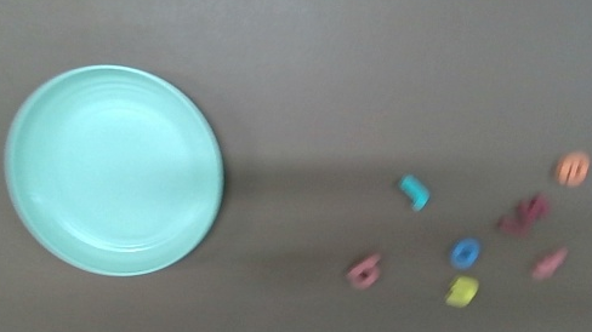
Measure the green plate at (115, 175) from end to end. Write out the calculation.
Real size ~ 20.0 cm
Endpoints: (5, 170), (222, 170)
Apparent size = 222 - 5 = 217 px
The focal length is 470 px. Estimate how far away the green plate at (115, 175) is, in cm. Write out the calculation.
Depth = focal length * real size / apparent size = 470 * 20.0 / 217 = 43.3 cm
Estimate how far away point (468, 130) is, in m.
0.438
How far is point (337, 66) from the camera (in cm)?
42.6
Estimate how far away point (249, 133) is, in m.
0.443
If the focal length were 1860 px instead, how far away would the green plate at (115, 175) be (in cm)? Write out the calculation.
Depth = focal length * real size / apparent size = 1860 * 20.0 / 217 = 171.4 cm
